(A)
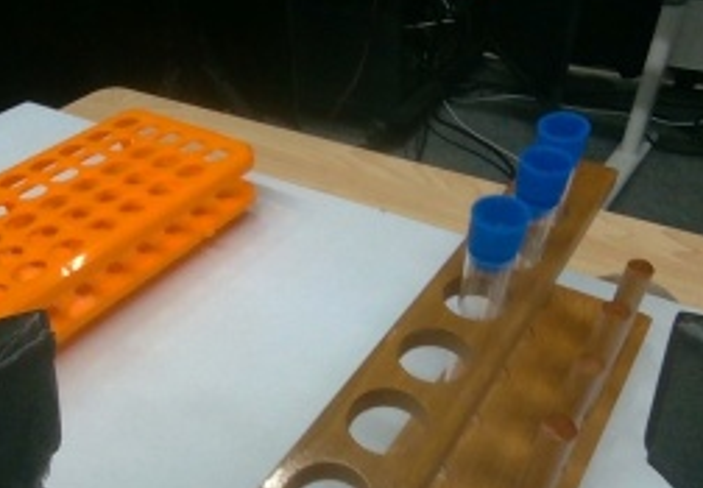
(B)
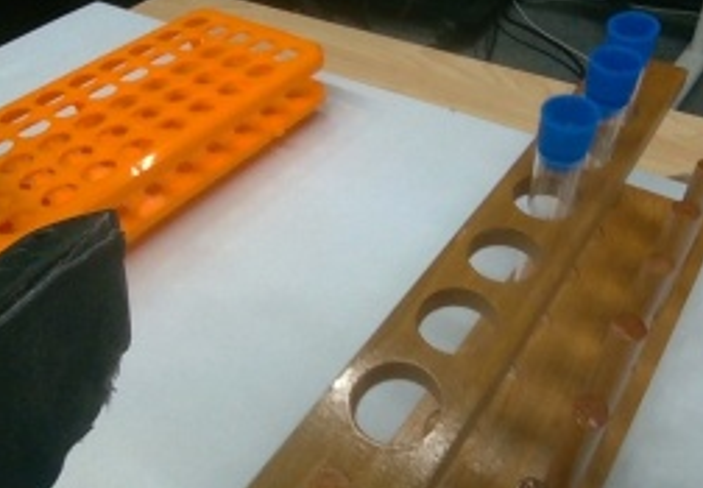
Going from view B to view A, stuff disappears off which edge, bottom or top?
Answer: bottom
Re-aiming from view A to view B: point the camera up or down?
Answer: down
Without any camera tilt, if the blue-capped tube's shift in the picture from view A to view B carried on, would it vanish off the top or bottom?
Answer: top
